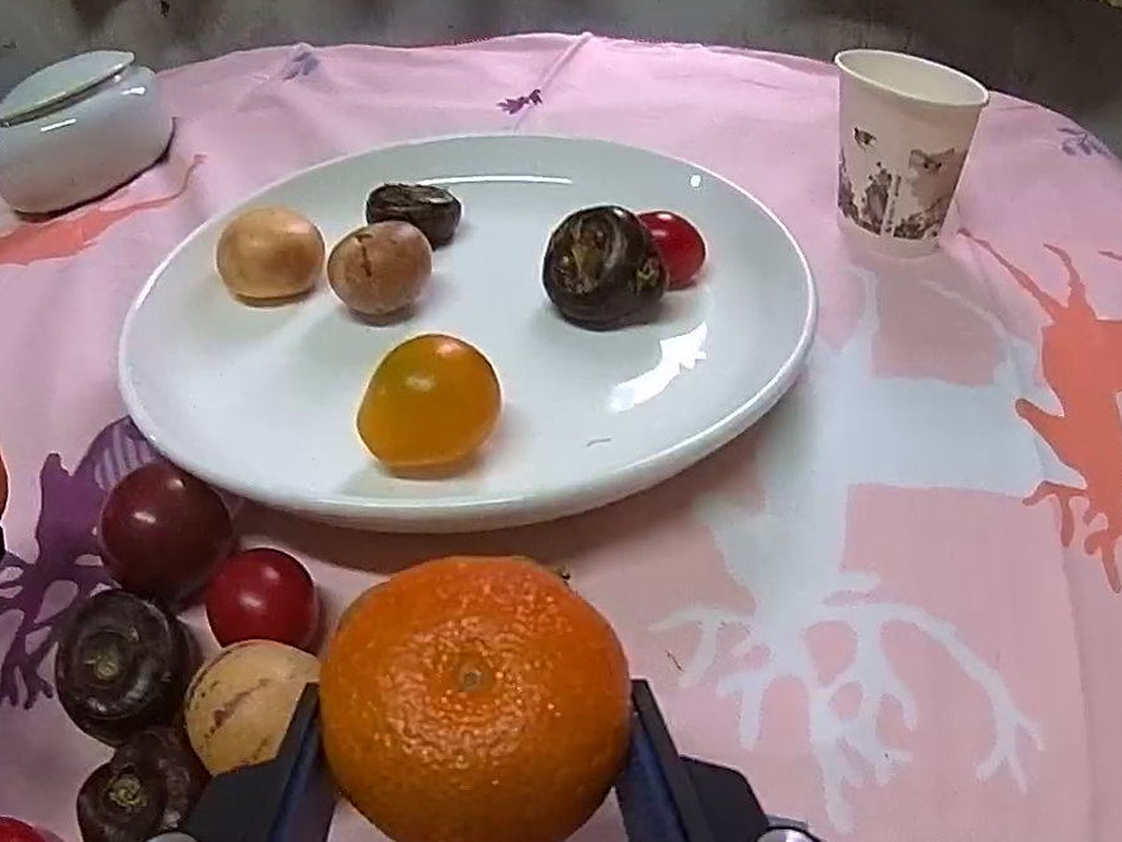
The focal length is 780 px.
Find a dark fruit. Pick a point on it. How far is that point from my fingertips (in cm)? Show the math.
Where the fingertips would meet: at (488, 720), depth ≈ 12.9 cm
Dark fruit: at (602, 269), depth ≈ 26.7 cm
Forward = object depth - fingertip depth = 26.7 - 12.9 = 13.8 cm
Right of the fingertips ≈ 4.2 cm
Down from the fingertips ≈ -12.1 cm
Distance = sqrt(forward^2 + right^2 + down^2) = sqrt(13.8^2 + 4.2^2 + (-12.1)^2) = 18.8 cm
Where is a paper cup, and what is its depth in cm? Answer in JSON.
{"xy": [908, 150], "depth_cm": 26.9}
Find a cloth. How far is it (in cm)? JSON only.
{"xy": [999, 693], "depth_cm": 16.8}
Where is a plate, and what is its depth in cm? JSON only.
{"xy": [237, 427], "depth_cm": 26.1}
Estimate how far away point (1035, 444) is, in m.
0.22
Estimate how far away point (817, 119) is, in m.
0.40
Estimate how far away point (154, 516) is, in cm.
20.2
